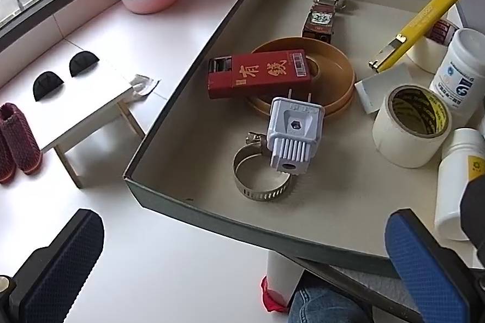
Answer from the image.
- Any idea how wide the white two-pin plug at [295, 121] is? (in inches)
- 1.2 in
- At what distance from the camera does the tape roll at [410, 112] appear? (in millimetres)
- 215 mm
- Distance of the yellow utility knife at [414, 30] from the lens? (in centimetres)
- 23.8 cm
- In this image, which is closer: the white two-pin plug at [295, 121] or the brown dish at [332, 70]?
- the white two-pin plug
